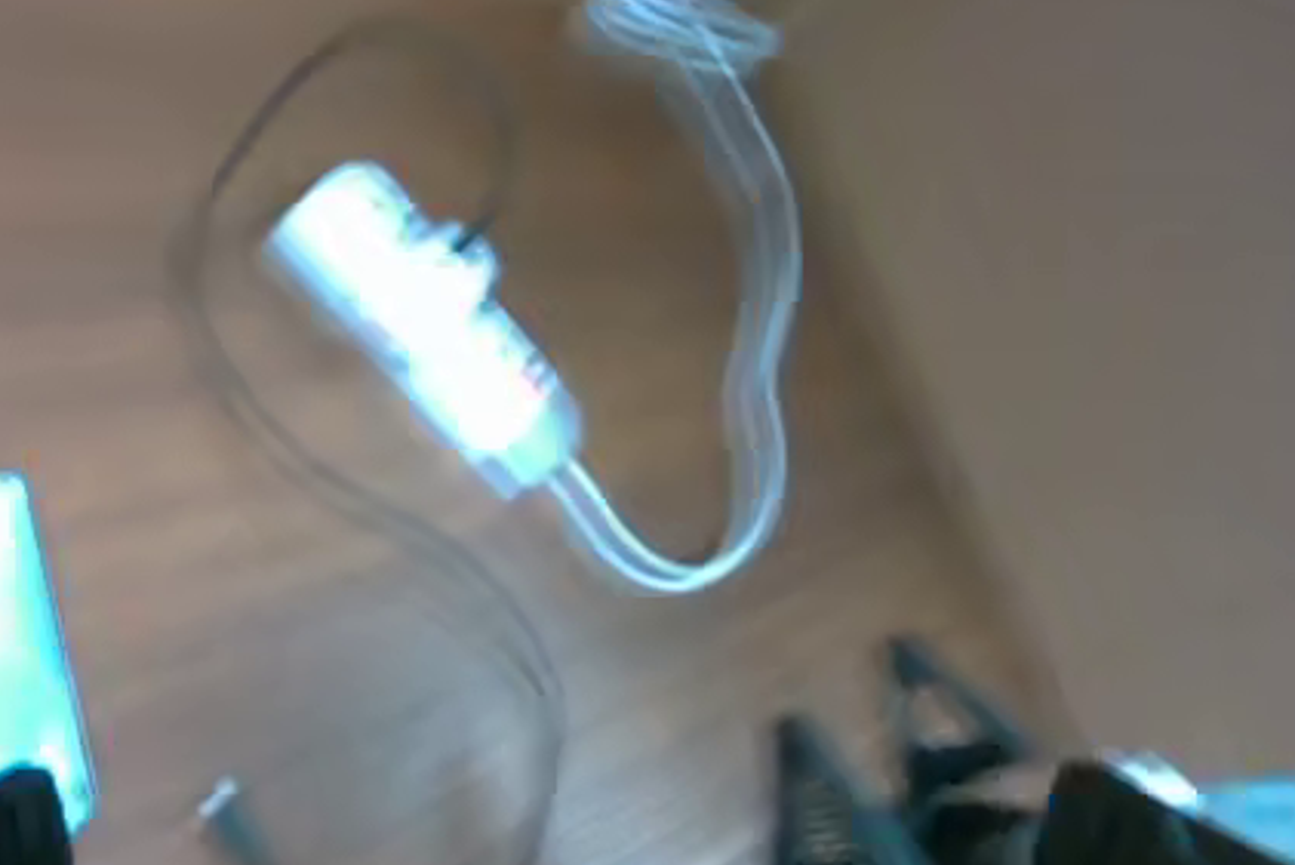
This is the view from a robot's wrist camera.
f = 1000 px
Question: A crop window starts centred on the image; to move it farther from the white adapter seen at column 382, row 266, should it slide left or right?
Answer: right

Question: If this photo were rotated 180 degrees, which side would the white adapter be on, left or right?
Answer: right

